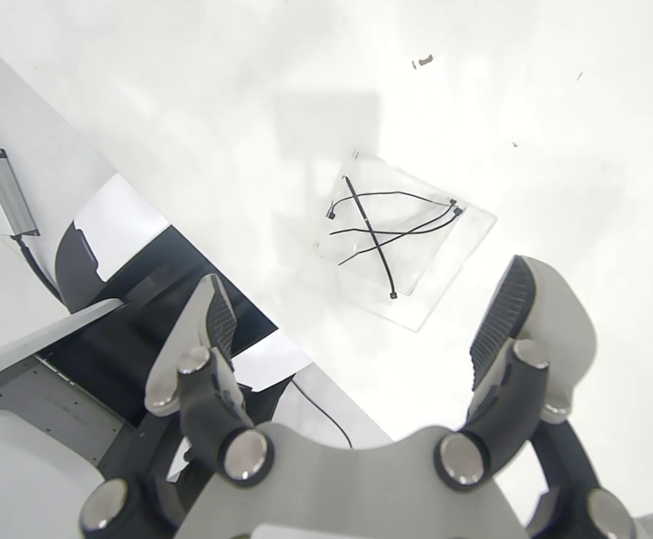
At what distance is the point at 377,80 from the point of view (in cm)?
16.6

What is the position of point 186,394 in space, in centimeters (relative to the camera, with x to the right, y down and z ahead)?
(-3.6, 3.2, 8.0)

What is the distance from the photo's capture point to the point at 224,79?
0.182 metres

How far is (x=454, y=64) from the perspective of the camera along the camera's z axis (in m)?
0.154

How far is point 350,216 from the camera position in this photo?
0.207 m

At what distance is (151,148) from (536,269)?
0.804 ft

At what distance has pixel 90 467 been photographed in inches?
12.31

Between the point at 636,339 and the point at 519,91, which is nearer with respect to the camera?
the point at 519,91

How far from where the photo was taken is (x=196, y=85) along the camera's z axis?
18.7 centimetres

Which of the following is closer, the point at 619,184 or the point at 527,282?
the point at 527,282

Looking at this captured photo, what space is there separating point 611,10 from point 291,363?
76.8 cm

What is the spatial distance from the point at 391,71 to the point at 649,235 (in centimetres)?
21.1

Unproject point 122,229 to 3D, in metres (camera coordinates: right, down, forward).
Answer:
(-0.415, -0.086, 0.631)

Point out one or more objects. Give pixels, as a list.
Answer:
- zip ties (379, 232)

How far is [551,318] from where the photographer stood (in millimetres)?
77

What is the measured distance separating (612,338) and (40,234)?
155.8 cm

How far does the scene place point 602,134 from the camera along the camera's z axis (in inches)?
6.07

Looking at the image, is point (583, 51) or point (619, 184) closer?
point (583, 51)
